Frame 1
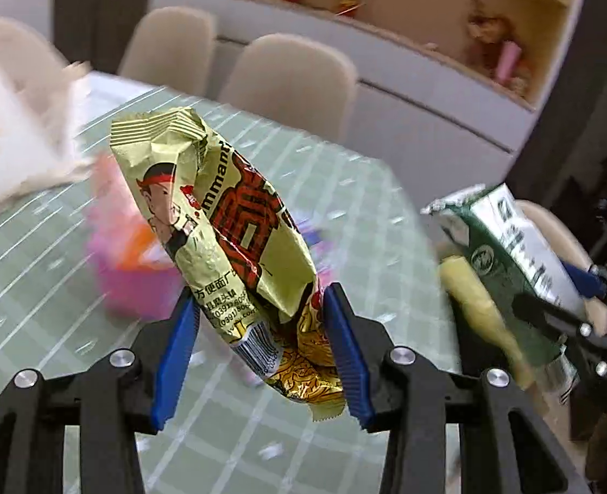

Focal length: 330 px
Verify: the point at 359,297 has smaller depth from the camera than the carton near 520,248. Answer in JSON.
{"result": false}
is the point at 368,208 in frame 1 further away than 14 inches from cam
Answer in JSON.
{"result": true}
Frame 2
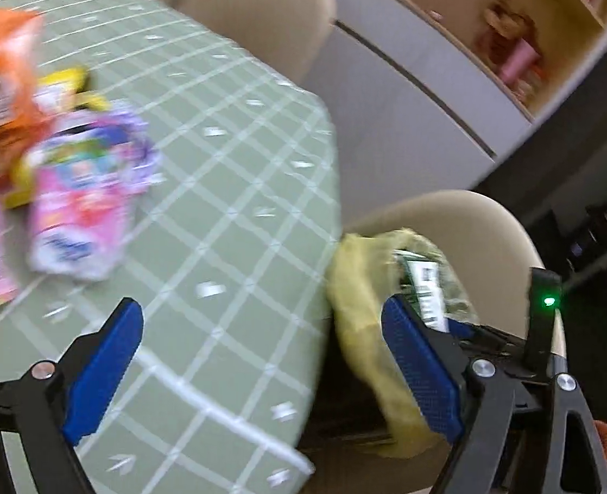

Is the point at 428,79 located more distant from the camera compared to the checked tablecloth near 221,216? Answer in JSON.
{"result": true}
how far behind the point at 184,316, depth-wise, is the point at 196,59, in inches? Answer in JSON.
{"result_in": 6.5}
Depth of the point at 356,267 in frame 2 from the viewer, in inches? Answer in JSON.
{"result_in": 11.6}
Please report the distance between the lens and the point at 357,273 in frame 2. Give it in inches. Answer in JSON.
{"result_in": 11.3}
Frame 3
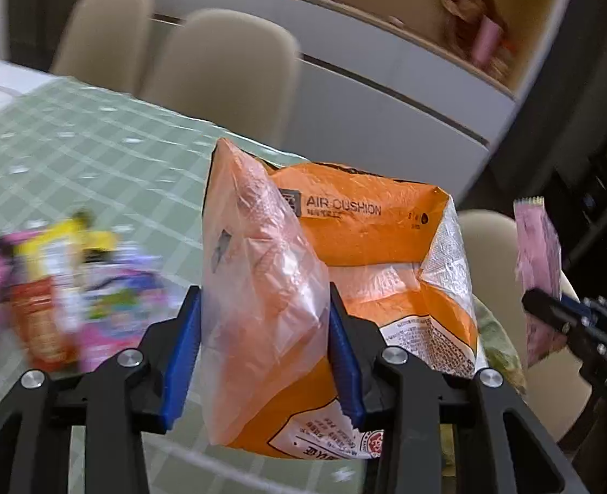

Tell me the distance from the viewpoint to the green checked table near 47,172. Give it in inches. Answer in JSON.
{"result_in": 12.7}
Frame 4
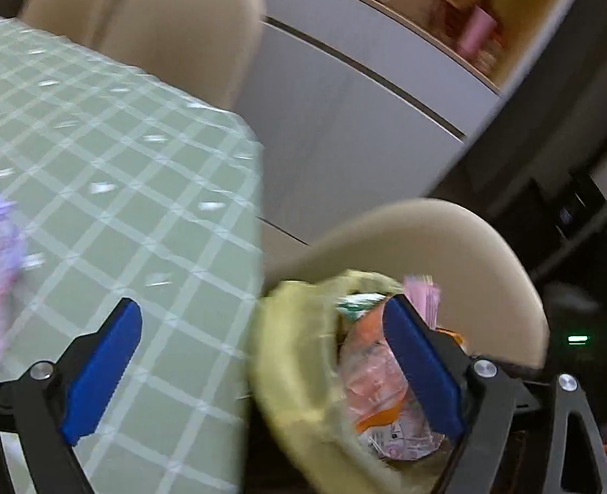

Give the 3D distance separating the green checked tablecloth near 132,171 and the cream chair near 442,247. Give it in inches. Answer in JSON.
{"result_in": 13.2}
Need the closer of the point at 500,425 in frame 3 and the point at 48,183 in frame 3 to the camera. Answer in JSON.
{"result": "point at 500,425 in frame 3"}
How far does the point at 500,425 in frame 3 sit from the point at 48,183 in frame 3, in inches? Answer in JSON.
{"result_in": 17.8}
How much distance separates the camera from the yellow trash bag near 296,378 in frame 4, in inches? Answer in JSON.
{"result_in": 7.8}
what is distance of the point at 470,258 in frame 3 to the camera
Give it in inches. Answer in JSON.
{"result_in": 16.8}
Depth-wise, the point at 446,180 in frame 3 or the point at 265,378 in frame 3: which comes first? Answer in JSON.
{"result": "point at 265,378 in frame 3"}
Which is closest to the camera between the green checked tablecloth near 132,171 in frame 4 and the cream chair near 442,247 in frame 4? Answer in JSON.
{"result": "green checked tablecloth"}
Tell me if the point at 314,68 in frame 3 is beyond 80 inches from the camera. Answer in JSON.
{"result": false}
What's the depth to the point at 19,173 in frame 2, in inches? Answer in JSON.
{"result_in": 6.3}
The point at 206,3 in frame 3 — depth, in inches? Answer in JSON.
{"result_in": 34.8}
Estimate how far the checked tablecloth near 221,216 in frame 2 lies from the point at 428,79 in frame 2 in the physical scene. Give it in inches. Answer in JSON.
{"result_in": 37.4}
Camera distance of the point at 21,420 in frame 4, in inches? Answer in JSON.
{"result_in": 1.8}
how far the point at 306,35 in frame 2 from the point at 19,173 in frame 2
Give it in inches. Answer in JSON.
{"result_in": 29.6}
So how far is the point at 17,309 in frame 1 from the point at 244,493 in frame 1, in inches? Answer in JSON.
{"result_in": 10.9}
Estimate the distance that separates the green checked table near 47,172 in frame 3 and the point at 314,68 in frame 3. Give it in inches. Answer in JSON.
{"result_in": 35.5}
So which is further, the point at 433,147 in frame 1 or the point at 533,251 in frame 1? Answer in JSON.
{"result": "point at 433,147 in frame 1"}
